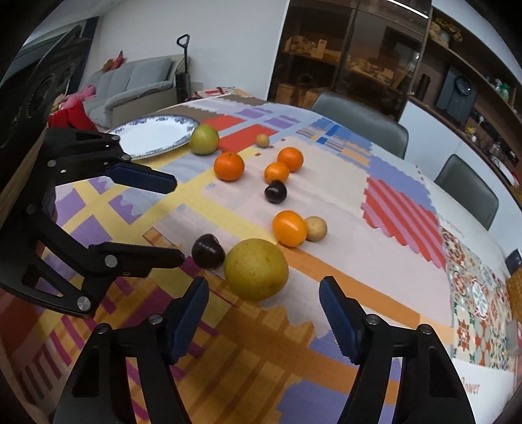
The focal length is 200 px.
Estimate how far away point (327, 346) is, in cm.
13.7
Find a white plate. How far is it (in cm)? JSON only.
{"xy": [147, 136], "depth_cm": 31.2}
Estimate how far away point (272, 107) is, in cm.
56.7
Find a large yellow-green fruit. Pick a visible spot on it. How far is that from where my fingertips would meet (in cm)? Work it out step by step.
Where the fingertips would meet: at (266, 280), depth ≈ 12.9 cm
Large yellow-green fruit: at (256, 267), depth ≈ 13.0 cm
Ahead = object depth - fingertip depth = 13.0 - 12.9 = 0.1 cm
Right of the fingertips ≈ -0.6 cm
Down from the fingertips ≈ -0.9 cm
Distance = sqrt(ahead^2 + right^2 + down^2) = sqrt(0.1^2 + (-0.6)^2 + (-0.9)^2) = 1.1 cm
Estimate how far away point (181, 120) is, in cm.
36.3
